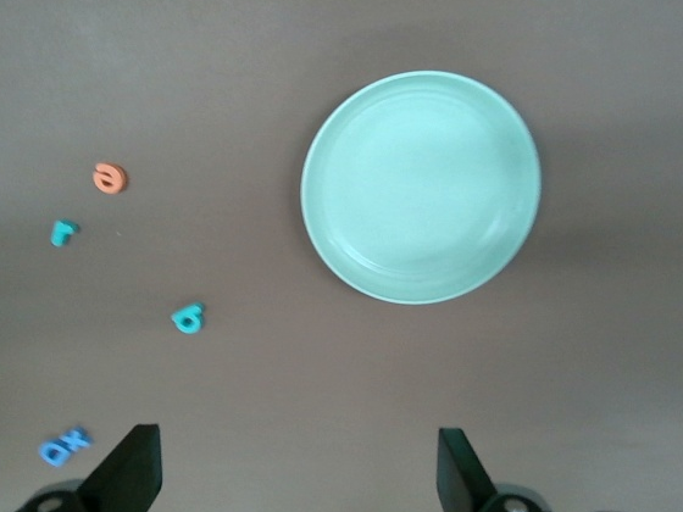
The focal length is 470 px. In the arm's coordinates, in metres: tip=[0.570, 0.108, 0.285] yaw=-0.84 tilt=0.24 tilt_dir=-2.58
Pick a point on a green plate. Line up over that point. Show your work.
Green plate: pixel (422, 173)
Spot straight below the gripper: (331, 229)
Gap right in the picture ≈ 0.080 m
Gap up in the picture ≈ 0.048 m
Picture right, in the arm's axes = (cos(yaw), sin(yaw)) = (cos(-0.84), sin(-0.84)) = (0.667, -0.745)
Picture up, in the arm's axes = (-sin(yaw), cos(yaw)) = (0.745, 0.667)
Move = gap right × picture right + gap up × picture up = 0.080 × (0.667, -0.745) + 0.048 × (0.745, 0.667) = (0.089, -0.028) m
Goal = tip + move = (0.570, 0.108) + (0.089, -0.028) = (0.659, 0.080) m
Distance to move = √(0.089² + (-0.028)²) = 0.093 m
Lined up before the move (within 0.02 m)? 0.093 ≥ 0.02, so no
